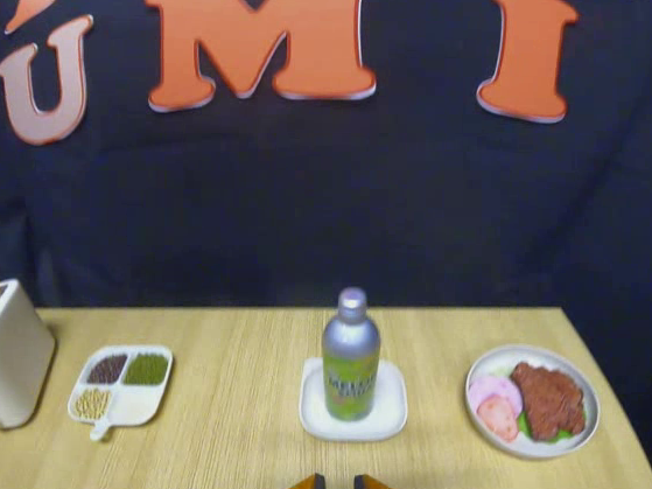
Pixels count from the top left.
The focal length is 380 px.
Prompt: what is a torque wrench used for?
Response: it's used to tighten bolts or nuts to a specific torque.

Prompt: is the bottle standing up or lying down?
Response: standing upright

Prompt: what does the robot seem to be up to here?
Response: handling items on a table

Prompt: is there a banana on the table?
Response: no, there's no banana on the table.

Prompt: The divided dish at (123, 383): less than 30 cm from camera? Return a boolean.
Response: false

